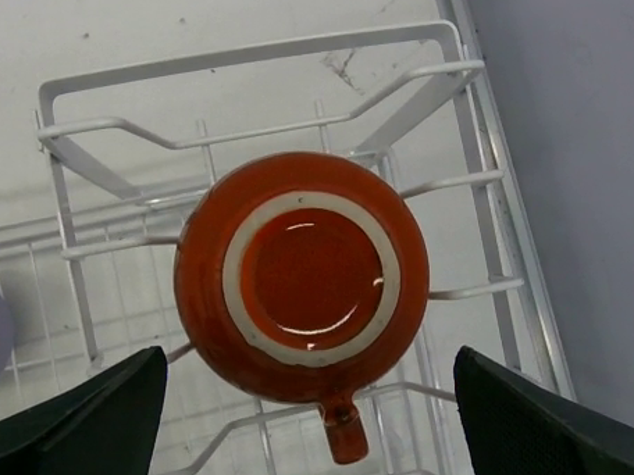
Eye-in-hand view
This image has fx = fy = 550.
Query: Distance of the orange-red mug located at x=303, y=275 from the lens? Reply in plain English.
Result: The camera is 159 millimeters from the orange-red mug located at x=303, y=275.
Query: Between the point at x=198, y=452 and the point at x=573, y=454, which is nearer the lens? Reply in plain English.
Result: The point at x=573, y=454 is in front.
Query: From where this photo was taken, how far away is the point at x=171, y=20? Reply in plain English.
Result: 441 millimeters, roughly.
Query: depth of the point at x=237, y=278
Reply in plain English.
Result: The depth is 157 millimeters.
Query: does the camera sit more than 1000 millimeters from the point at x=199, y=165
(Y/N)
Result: N
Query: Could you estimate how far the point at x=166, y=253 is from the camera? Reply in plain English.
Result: The depth is 428 millimeters.
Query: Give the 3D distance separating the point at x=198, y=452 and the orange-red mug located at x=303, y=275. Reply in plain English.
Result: About 319 millimeters.
